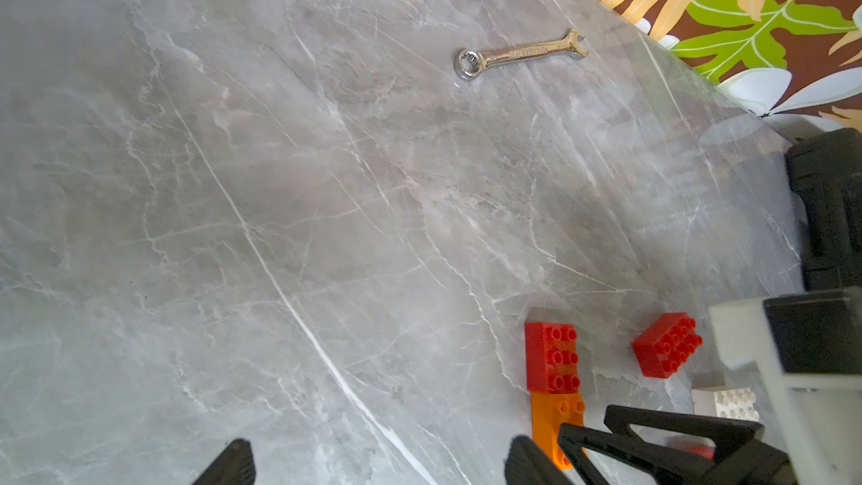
Q: Assuming the fingertips can cover 320 mm in a straight line, is the orange brick near column 555, row 409 close enough for them to reach?
A: yes
Q: fingertips to the left of the block near column 664, row 347?
A: yes
